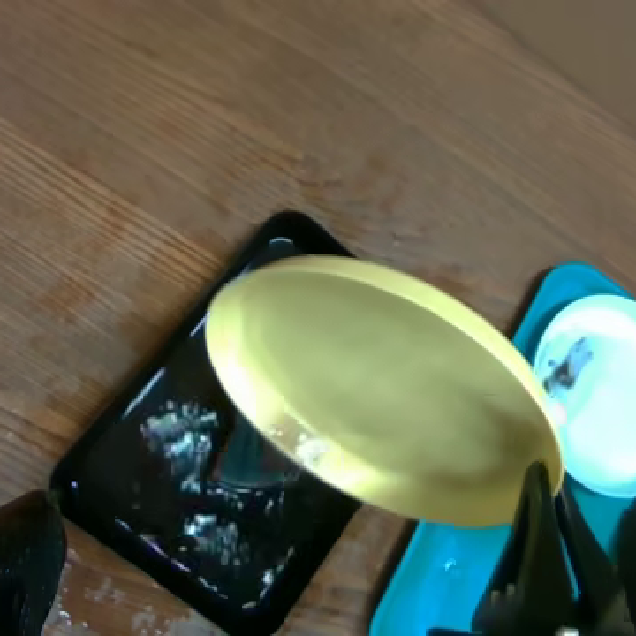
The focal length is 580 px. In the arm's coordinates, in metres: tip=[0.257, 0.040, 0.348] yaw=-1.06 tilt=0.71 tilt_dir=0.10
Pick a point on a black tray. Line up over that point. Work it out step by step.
Black tray: at (158, 477)
Spot straight below the gripper: (184, 449)
Error right in the image ≈ -0.018 m
Error up in the image ≈ -0.020 m
Image right, in the arm's axes = (cos(yaw), sin(yaw)) = (cos(-1.06), sin(-1.06)) = (0.489, -0.872)
Image up, in the arm's axes = (-sin(yaw), cos(yaw)) = (0.872, 0.489)
Move = error right × image right + error up × image up = -0.018 × (0.489, -0.872) + (-0.020) × (0.872, 0.489) = (-0.026, 0.006) m
Target = tip + move = (0.257, 0.040) + (-0.026, 0.006) = (0.231, 0.046) m
Distance to move = √((-0.026)² + 0.006²) = 0.027 m
Lined up already (within 0.02 m)? 0.027 ≥ 0.02, so no
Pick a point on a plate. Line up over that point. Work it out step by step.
Plate: at (377, 389)
Spot straight below the gripper: (184, 449)
Error right in the image ≈ 0.079 m
Error up in the image ≈ 0.036 m
Image right, in the arm's axes = (cos(yaw), sin(yaw)) = (cos(-1.06), sin(-1.06)) = (0.489, -0.872)
Image up, in the arm's axes = (-sin(yaw), cos(yaw)) = (0.872, 0.489)
Move = error right × image right + error up × image up = 0.079 × (0.489, -0.872) + 0.036 × (0.872, 0.489) = (0.070, -0.051) m
Target = tip + move = (0.257, 0.040) + (0.070, -0.051) = (0.327, -0.011) m
Distance to move = √(0.070² + (-0.051)²) = 0.087 m
Lined up already (within 0.02 m)? 0.087 ≥ 0.02, so no
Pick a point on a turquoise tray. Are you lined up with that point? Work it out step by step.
Turquoise tray: at (447, 566)
Spot straight below the gripper: (184, 449)
Error right in the image ≈ 0.216 m
Error up in the image ≈ -0.095 m
Image right, in the arm's axes = (cos(yaw), sin(yaw)) = (cos(-1.06), sin(-1.06)) = (0.489, -0.872)
Image up, in the arm's axes = (-sin(yaw), cos(yaw)) = (0.872, 0.489)
Move = error right × image right + error up × image up = 0.216 × (0.489, -0.872) + (-0.095) × (0.872, 0.489) = (0.023, -0.235) m
Target = tip + move = (0.257, 0.040) + (0.023, -0.235) = (0.280, -0.195) m
Distance to move = √(0.023² + (-0.235)²) = 0.236 m
Lined up (within 0.02 m)? 0.236 ≥ 0.02, so no
